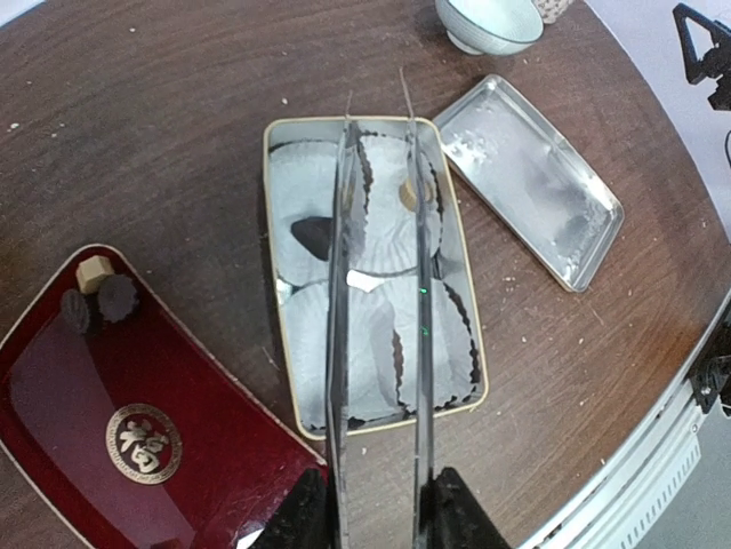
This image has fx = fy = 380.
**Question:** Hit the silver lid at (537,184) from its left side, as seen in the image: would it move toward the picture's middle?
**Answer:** no

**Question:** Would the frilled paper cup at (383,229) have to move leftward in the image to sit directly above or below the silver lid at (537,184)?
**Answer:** no

